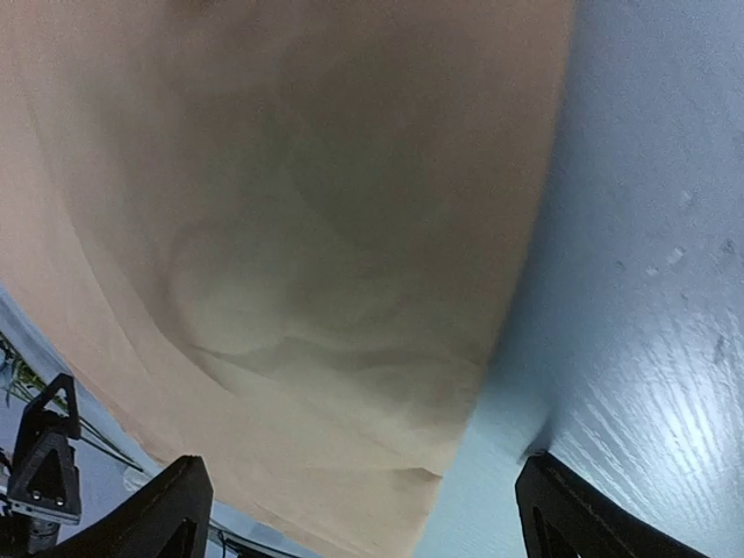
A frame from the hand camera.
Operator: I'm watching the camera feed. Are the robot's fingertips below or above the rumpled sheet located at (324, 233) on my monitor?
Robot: below
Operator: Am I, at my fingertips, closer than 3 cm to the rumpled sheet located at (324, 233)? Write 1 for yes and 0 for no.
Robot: 0
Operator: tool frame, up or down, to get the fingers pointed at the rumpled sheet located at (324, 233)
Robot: up
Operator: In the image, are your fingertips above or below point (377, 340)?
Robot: below
